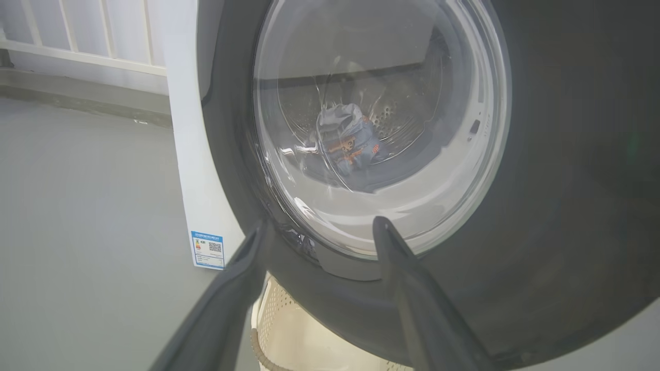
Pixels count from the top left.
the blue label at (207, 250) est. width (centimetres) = 8
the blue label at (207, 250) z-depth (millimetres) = 564
